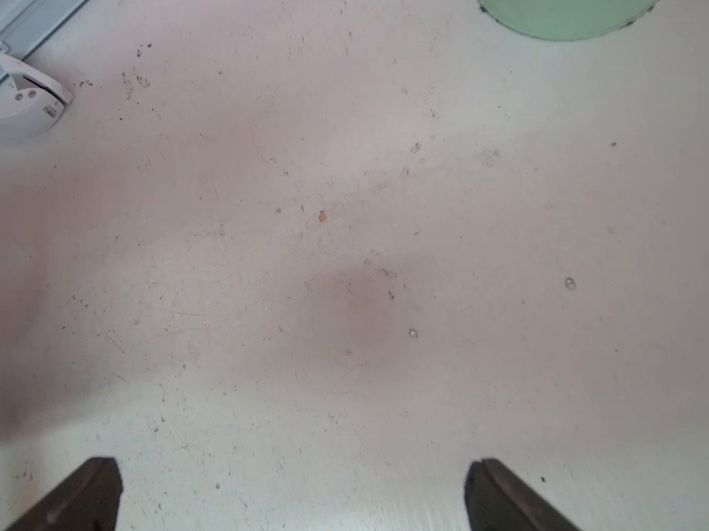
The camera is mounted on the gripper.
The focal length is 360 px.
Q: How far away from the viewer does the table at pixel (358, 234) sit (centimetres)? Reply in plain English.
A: The depth of the table at pixel (358, 234) is 20.5 centimetres.
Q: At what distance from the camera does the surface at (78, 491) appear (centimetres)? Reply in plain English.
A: The surface at (78, 491) lies at roughly 7.0 centimetres from the camera.
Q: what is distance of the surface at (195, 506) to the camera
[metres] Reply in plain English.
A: In this image, the depth of the surface at (195, 506) is roughly 0.173 metres.
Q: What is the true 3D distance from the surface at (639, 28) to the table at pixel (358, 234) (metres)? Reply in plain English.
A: A straight line from the surface at (639, 28) to the table at pixel (358, 234) would be 0.185 metres long.
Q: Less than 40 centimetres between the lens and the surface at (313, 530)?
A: Yes.
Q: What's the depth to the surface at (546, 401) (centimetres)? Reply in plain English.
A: From the viewpoint of this photo, the surface at (546, 401) is 18.4 centimetres away.
